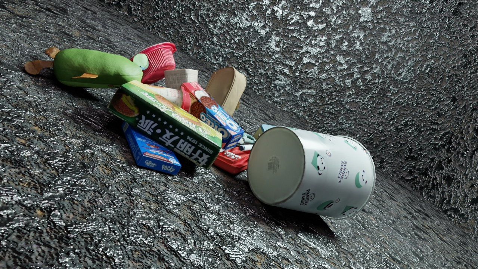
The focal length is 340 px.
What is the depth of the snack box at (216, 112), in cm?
90.3
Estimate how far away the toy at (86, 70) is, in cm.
78.7
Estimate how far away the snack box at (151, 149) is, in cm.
69.8
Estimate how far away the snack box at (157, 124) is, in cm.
74.1
